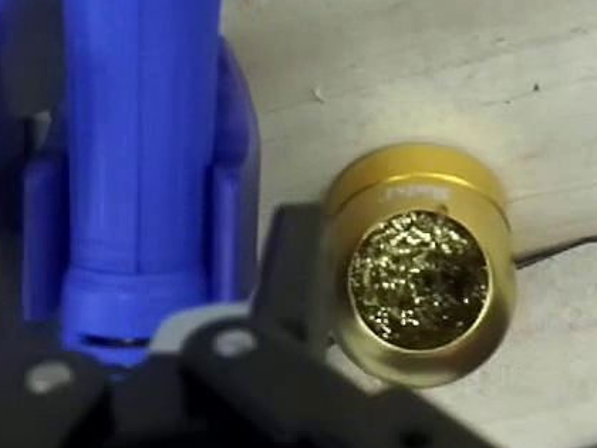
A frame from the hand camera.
i need the depth for the spot at (330, 87)
Answer in inches. No need to be exact.
=> 14
depth of the spot at (53, 295)
Answer in inches. No need to be exact.
=> 10
Which one's further back, the spot at (486, 243) or the spot at (44, 305)?
=> spot at (486, 243)
The spot at (53, 295) is how far from the spot at (447, 320) (inches)? No need to be exact.
=> 6
